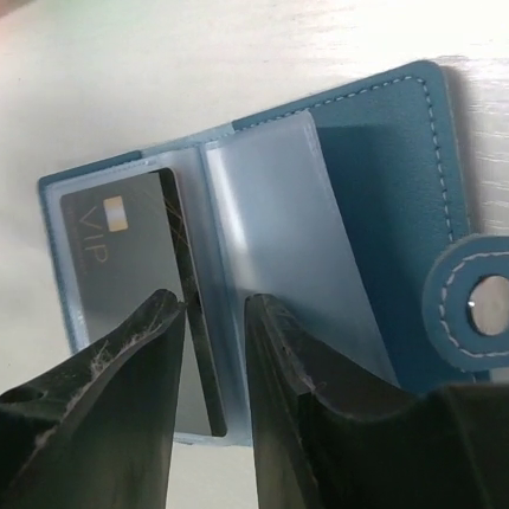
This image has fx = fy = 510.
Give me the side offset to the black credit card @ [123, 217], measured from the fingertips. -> 3.0 centimetres to the left
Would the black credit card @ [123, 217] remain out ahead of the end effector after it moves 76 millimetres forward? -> No
